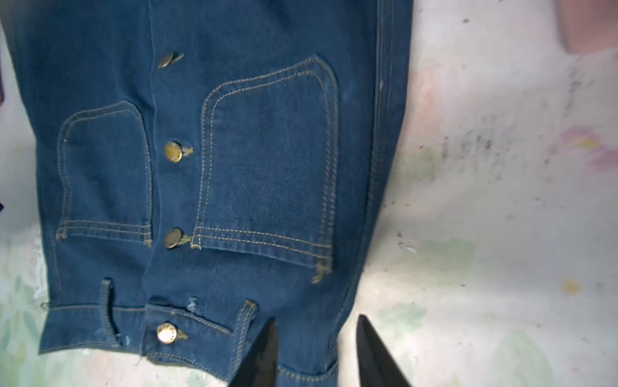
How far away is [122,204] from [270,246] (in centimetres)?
16.0

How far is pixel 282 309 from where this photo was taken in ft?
0.506

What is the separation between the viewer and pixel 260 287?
15.5cm

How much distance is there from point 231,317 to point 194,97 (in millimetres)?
158

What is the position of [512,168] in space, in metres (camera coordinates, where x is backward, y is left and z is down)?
(-0.125, -0.114, -0.018)

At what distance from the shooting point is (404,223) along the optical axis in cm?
14.4

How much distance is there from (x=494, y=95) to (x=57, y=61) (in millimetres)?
382

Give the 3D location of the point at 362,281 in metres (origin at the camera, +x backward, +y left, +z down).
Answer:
(-0.153, -0.034, 0.051)

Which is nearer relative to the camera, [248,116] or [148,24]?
[248,116]

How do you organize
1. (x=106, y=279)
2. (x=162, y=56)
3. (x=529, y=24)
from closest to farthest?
(x=529, y=24)
(x=162, y=56)
(x=106, y=279)

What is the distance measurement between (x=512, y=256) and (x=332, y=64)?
0.152m

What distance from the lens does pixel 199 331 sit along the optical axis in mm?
172

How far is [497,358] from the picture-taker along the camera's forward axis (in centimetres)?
12.9

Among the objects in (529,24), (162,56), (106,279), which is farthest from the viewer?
(106,279)

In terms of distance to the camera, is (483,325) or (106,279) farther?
(106,279)

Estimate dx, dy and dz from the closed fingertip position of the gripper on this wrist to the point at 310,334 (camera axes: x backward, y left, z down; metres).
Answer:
(-0.058, 0.002, 0.036)

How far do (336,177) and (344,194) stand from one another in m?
0.012

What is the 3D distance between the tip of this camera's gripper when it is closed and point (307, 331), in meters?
0.067

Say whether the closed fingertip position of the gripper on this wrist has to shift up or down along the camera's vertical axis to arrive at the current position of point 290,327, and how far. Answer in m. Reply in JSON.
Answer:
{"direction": "down", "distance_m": 0.032}

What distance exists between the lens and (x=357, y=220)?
0.483 feet

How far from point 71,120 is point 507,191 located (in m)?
0.374

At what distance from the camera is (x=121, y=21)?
19.7cm

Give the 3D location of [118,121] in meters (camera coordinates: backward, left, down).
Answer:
(-0.200, 0.180, -0.070)

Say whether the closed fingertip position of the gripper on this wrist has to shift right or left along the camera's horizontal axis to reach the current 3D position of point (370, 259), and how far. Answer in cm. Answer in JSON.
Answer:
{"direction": "right", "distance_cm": 4.0}

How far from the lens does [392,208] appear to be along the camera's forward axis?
0.479 ft

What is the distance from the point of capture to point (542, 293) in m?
0.122

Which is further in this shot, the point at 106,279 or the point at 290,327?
the point at 106,279
